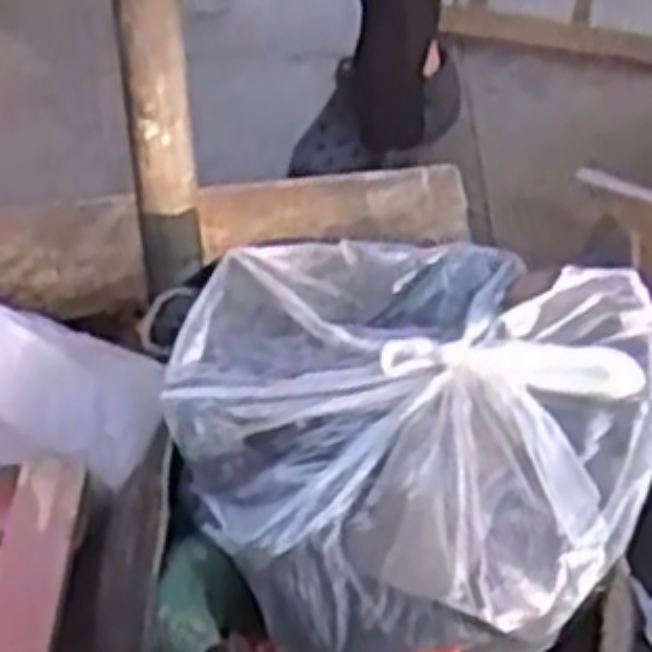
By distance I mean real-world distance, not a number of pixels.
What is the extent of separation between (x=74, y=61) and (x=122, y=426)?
727 mm

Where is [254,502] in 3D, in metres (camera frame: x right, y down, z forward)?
(-0.033, 0.082, 0.646)

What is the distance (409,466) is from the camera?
62.1cm

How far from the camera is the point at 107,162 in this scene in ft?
4.48

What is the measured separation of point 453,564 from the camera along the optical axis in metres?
0.59

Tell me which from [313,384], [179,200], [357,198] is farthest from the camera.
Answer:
[357,198]

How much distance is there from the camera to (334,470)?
24.72 inches

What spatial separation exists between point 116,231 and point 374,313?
307 millimetres

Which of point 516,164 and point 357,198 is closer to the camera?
point 357,198

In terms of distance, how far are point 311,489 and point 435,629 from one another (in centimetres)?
8.5

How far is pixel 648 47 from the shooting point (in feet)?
4.37

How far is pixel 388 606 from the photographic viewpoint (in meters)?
0.59

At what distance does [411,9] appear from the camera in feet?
3.56

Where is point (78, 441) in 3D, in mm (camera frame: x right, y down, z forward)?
(-138, 64, 770)

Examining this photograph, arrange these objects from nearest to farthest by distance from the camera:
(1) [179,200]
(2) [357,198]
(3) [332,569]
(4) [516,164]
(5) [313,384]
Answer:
(3) [332,569] < (5) [313,384] < (1) [179,200] < (2) [357,198] < (4) [516,164]

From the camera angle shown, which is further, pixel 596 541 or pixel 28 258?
pixel 28 258

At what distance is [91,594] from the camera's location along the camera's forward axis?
26.68 inches

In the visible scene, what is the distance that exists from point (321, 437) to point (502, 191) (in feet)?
1.95

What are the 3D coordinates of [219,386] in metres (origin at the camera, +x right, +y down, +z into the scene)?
(-0.052, 0.030, 0.677)

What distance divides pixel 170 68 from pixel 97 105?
0.60 meters

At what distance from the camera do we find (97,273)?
95.5cm

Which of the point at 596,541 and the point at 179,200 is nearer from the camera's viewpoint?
the point at 596,541

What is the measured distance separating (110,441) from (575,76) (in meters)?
0.71
